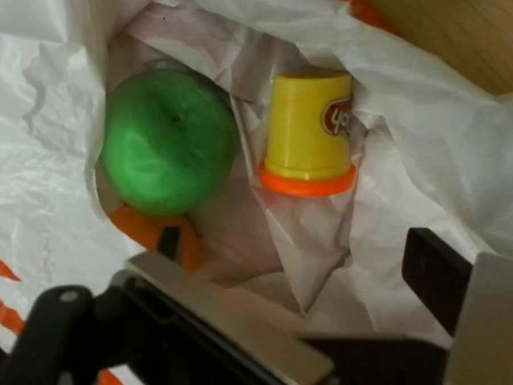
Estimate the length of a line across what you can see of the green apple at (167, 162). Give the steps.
Actual span: about 7.3 cm
Opposite edges: (161, 215), (180, 69)
Span in the image = sqrt((180 - 161)^2 + (215 - 69)^2) = 147 px
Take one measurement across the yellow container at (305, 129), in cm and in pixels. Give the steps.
Actual span: about 3.7 cm
Opposite edges: (269, 133), (348, 133)
Span in the image = 348 - 269 = 79 px
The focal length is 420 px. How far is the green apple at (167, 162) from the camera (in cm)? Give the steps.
Depth = focal length * actual span / span in the image = 420 * 7.3 / 147 = 20.9 cm
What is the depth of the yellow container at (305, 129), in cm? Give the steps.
Depth = focal length * actual span / span in the image = 420 * 3.7 / 79 = 19.7 cm
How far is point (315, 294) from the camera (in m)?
0.265
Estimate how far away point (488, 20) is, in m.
0.180
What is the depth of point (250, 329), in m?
0.084
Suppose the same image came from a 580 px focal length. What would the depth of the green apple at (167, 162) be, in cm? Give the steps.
Depth = focal length * actual span / span in the image = 580 * 7.3 / 147 = 28.8 cm
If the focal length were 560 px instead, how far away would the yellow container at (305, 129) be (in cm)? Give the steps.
Depth = focal length * actual span / span in the image = 560 * 3.7 / 79 = 26.2 cm
